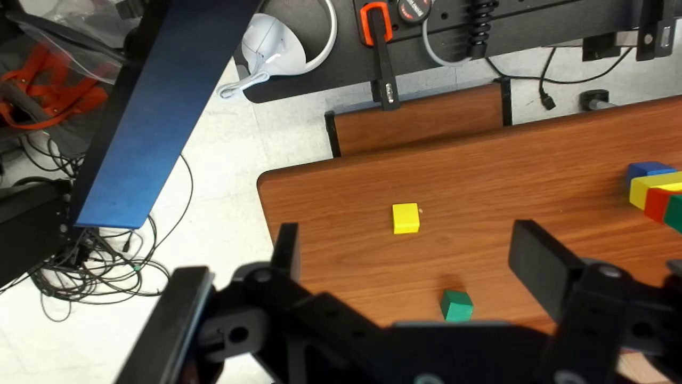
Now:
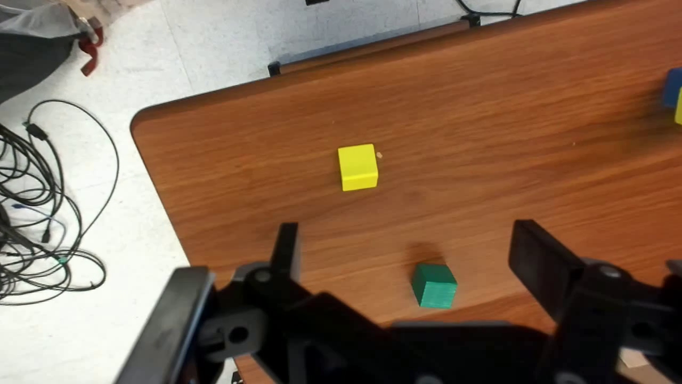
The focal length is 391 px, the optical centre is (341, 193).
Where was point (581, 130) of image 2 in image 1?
[566, 201]
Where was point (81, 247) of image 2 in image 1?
[153, 258]
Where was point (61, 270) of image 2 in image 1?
[134, 276]
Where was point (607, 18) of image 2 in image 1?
[581, 129]
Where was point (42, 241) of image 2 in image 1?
[123, 250]
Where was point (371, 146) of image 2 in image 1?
[415, 204]
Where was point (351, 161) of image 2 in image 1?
[401, 213]
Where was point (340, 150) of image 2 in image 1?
[393, 206]
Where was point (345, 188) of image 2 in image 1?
[396, 231]
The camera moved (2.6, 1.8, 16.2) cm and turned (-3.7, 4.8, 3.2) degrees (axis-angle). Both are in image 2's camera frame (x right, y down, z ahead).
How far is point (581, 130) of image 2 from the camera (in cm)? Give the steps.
Same point in image 1: (566, 201)
Lens distortion: small
With the camera's turn undone = (566, 201) rotated by (3.7, -4.8, -3.2) degrees = (524, 165)
Parallax in x = 524 - 581 = -57 px
Pixels from centre = 524 - 341 = 183 px
Depth = (focal length * move right - pixels from centre * move ahead) / parallax = (391 * 2.6 - 183 * 16.2) / (-57) = (1016.6 - 2964.6) / (-57) = -1948 / (-57) = 34.2 cm
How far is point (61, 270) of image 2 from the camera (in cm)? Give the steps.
Same point in image 1: (134, 276)
Lens distortion: small
With the camera's turn undone = (134, 276) rotated by (3.7, -4.8, -3.2) degrees = (98, 266)
Parallax in x = 98 - 61 = 37 px
Pixels from centre = 98 - 341 = -243 px
Depth = (focal length * move right - pixels from centre * move ahead) / parallax = (391 * 2.6 - (-243) * 16.2) / 37 = (1016.6 - (-3936.6)) / 37 = 4953.2 / 37 = 133.9 cm
